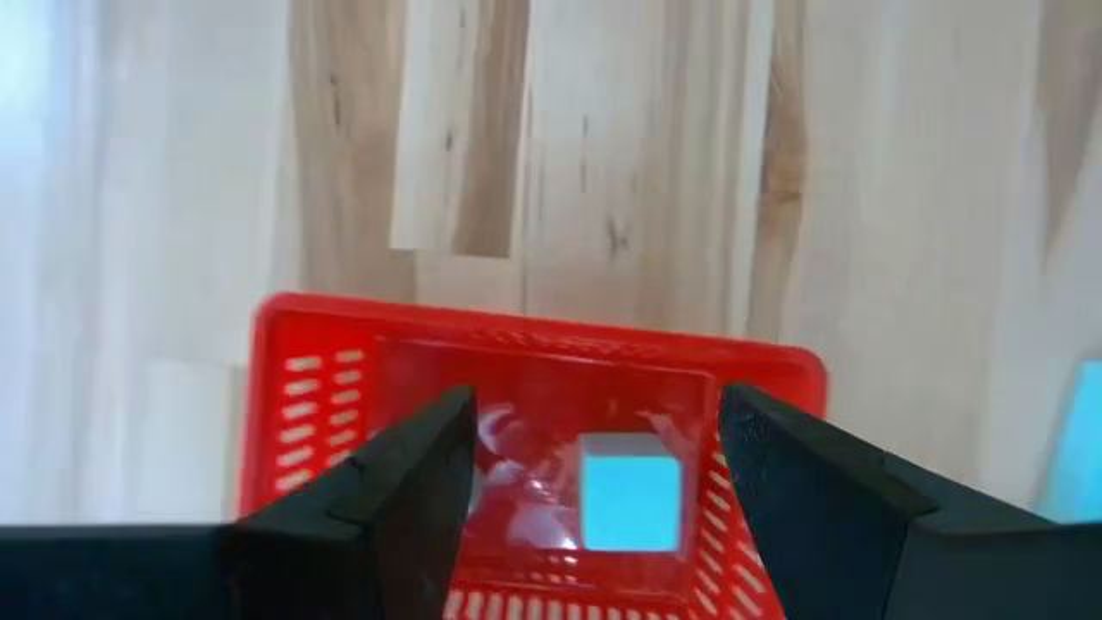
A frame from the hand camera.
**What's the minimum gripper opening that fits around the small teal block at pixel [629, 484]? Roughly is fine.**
0.03 metres.

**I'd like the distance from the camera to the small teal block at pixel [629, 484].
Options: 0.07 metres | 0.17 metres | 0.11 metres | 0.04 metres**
0.17 metres

